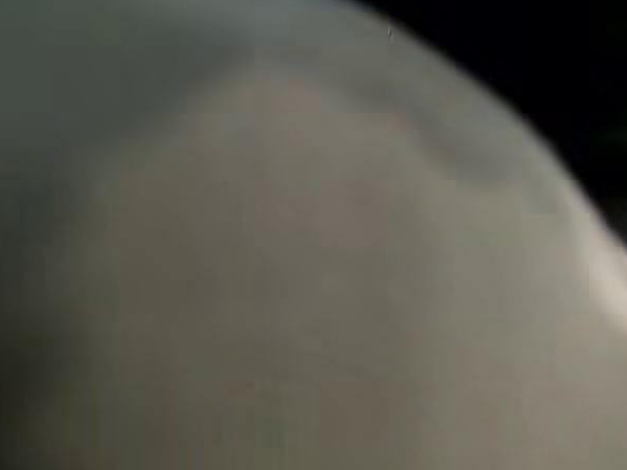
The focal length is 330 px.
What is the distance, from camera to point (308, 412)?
0.071 metres

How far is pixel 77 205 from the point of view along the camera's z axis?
7.4 centimetres

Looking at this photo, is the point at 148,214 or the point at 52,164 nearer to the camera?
the point at 148,214

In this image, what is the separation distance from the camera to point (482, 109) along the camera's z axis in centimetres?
8.8

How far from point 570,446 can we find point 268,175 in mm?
80

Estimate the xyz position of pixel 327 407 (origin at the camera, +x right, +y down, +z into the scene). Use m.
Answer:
(0.003, 0.039, 0.071)

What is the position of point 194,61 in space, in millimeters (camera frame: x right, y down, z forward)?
(-25, -37, 73)

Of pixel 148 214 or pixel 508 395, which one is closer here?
pixel 148 214

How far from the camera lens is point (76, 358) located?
7.5cm

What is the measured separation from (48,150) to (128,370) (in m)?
0.055

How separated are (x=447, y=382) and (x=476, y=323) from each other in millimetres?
24

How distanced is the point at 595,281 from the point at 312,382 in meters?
0.072

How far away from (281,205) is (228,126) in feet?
0.068

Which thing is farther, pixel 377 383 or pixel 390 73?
pixel 390 73

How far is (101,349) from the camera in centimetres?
7.0

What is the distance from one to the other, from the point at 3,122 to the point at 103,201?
0.019 meters

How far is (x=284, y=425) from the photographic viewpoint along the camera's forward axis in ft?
0.233

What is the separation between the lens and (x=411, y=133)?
0.079m

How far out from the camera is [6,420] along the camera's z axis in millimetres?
69

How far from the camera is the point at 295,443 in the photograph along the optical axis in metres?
0.072

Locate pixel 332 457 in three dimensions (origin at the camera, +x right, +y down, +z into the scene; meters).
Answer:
(0.004, 0.050, 0.072)
